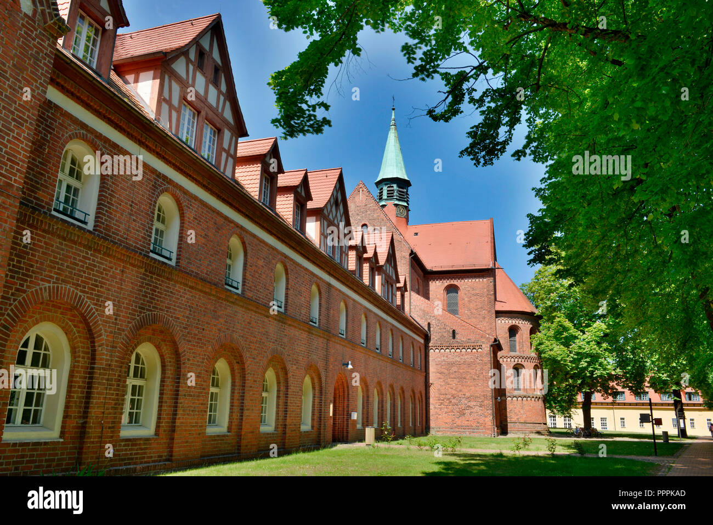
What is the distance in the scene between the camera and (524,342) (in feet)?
134

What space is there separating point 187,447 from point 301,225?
988 centimetres

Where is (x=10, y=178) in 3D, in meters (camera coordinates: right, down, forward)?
(-4.86, -1.19, 7.02)

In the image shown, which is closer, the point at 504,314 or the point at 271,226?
the point at 271,226

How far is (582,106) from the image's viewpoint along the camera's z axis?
1213cm

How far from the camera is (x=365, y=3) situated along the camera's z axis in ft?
24.5

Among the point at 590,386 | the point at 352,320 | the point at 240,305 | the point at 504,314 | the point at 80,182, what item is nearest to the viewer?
the point at 80,182

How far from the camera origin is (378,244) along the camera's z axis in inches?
1268

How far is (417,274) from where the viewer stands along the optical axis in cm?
4009

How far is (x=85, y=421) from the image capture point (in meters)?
8.38

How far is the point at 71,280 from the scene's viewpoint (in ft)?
27.1

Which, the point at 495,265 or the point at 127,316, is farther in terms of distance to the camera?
the point at 495,265

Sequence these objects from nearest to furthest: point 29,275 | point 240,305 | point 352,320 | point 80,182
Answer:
point 29,275, point 80,182, point 240,305, point 352,320

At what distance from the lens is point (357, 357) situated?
22938mm

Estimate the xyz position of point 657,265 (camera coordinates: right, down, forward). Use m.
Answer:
(7.97, 0.07, 13.19)

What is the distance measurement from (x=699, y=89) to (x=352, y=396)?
17.8m

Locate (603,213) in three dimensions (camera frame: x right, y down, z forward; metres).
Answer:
(5.23, -1.04, 10.59)

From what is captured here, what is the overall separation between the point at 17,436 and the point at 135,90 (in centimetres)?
790

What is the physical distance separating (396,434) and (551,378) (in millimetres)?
15934

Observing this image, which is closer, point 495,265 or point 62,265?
point 62,265

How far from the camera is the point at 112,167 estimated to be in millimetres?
9430

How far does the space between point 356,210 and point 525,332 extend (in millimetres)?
17204

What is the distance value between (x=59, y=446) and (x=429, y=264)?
122 ft
